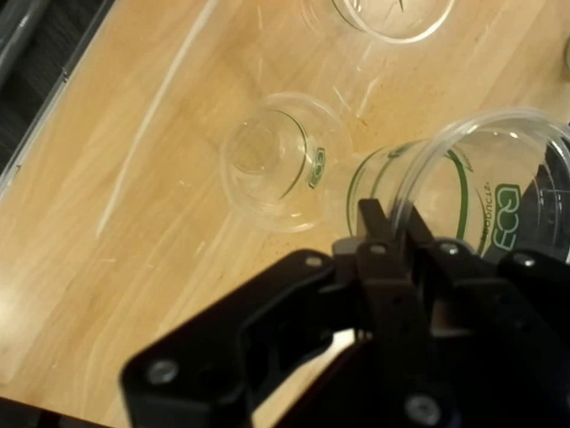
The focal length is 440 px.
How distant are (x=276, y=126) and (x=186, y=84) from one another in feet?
0.28

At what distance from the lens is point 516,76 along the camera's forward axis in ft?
1.51

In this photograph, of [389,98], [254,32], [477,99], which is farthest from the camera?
[477,99]

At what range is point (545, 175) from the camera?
0.653 ft

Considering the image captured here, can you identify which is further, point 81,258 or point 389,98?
point 389,98

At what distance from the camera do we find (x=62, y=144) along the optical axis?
0.35 meters

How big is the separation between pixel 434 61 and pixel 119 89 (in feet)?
0.97

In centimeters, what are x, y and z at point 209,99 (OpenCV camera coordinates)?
(-6.3, -9.7, 37.6)

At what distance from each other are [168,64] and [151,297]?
20.4 cm

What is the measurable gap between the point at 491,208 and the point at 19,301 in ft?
1.20

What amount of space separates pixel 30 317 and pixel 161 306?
0.338 ft

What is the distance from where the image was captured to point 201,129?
380 mm

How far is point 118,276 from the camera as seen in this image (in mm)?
392

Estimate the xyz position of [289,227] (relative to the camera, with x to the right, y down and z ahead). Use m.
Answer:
(0.005, 0.013, 0.427)

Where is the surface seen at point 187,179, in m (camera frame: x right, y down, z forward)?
(-0.085, -0.030, 0.388)

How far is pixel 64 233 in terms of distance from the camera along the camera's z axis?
37.1 cm

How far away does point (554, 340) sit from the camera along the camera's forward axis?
78 millimetres

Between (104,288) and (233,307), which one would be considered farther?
(104,288)

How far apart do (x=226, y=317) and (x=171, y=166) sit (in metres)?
0.30

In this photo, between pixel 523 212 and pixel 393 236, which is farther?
pixel 523 212

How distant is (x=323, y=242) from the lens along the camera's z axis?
442mm

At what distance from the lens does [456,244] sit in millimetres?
127

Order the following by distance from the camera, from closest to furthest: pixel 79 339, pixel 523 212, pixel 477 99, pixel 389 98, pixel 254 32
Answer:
1. pixel 523 212
2. pixel 254 32
3. pixel 79 339
4. pixel 389 98
5. pixel 477 99
